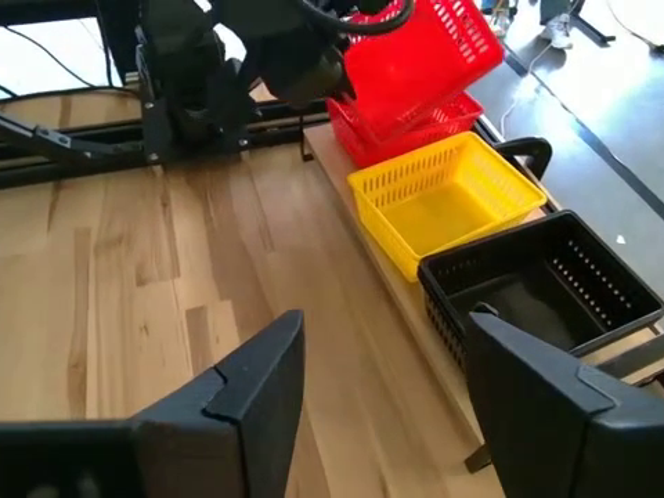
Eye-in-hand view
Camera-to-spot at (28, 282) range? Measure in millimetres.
446

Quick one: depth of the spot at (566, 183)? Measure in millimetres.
1909

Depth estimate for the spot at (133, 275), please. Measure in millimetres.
456

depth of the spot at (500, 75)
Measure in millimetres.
2432

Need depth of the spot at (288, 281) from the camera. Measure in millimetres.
464

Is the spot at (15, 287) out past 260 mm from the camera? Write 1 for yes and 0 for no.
1

